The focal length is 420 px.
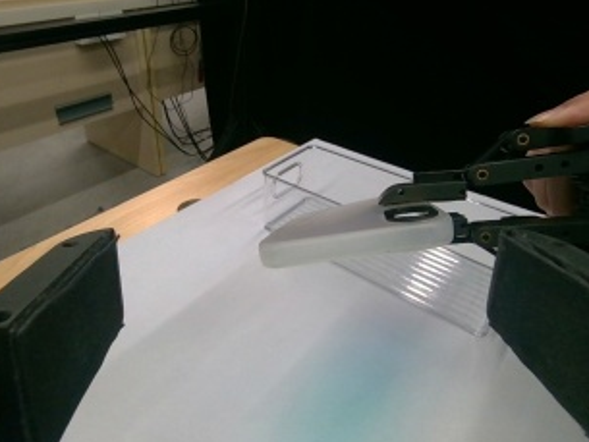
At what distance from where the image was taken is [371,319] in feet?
1.255

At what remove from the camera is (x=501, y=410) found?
1.047 feet

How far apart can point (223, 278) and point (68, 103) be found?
4.029 ft

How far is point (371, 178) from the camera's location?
592mm

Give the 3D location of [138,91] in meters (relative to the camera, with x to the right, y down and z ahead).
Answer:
(-0.586, -0.484, 1.520)

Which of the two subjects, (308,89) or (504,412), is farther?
(308,89)

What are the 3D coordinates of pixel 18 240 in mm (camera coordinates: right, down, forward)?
(-950, 66, 1360)

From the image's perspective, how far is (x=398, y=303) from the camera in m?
0.402

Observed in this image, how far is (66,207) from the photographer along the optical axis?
153.2cm

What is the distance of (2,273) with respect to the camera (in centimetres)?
42.1

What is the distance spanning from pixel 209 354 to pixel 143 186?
1.492 m

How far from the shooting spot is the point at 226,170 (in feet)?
2.084

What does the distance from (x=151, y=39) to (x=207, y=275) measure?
1356 mm

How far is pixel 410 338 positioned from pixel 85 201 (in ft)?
4.995

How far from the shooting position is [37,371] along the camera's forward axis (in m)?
0.060

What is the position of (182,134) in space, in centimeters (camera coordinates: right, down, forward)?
(-54.2, -42.0, 198.4)

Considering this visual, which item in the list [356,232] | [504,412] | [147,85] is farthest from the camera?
[147,85]

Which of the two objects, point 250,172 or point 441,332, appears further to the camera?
point 250,172

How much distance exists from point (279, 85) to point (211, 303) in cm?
105.4

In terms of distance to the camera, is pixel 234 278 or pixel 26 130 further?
pixel 26 130

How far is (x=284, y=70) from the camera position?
4.166 ft

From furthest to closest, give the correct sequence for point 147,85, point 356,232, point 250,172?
point 147,85 > point 250,172 > point 356,232

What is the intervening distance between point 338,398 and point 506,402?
12.6cm
